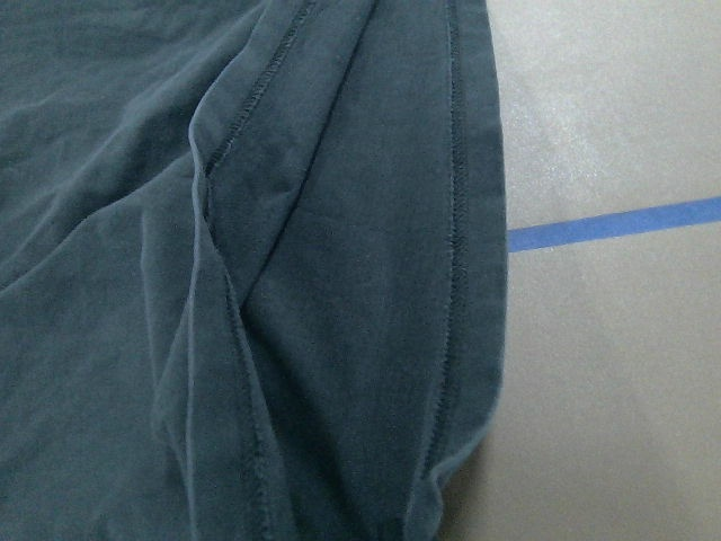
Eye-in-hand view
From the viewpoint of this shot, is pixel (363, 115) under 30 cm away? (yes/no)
yes
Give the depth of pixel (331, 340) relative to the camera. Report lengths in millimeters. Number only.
210
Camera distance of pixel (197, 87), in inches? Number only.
10.6
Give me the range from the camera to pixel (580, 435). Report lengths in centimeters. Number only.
18.6
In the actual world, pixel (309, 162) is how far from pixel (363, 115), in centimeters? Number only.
3.6
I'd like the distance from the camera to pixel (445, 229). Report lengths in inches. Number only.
8.6
